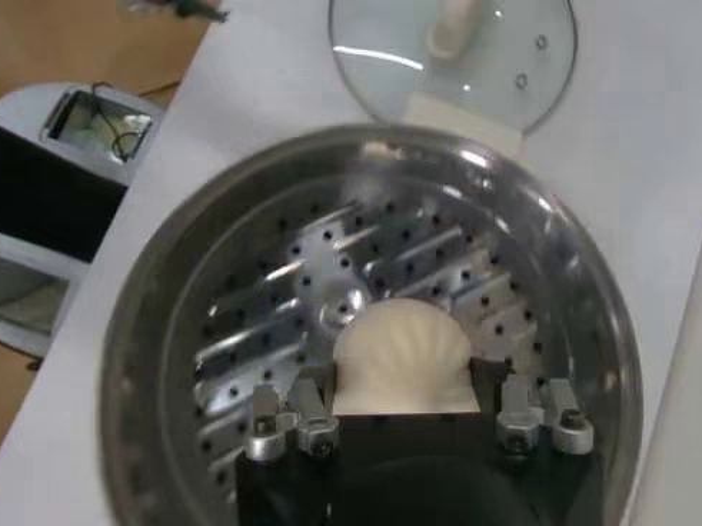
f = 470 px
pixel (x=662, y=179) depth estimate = 501 mm
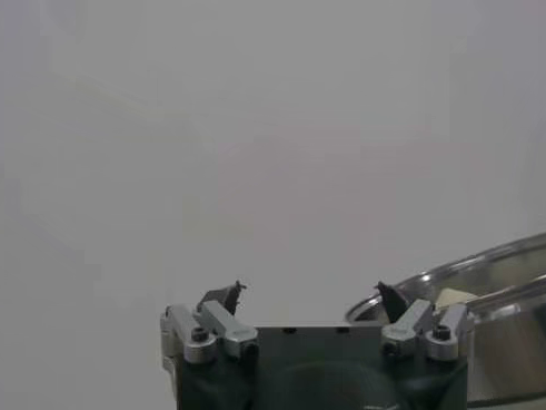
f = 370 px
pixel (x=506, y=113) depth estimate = 770 mm
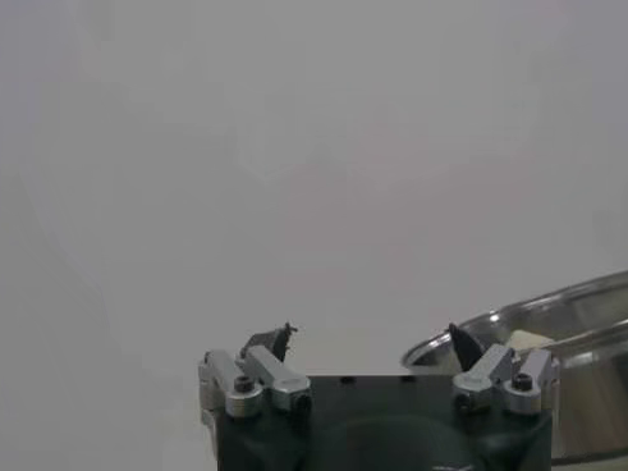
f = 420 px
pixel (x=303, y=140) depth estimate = 702 mm
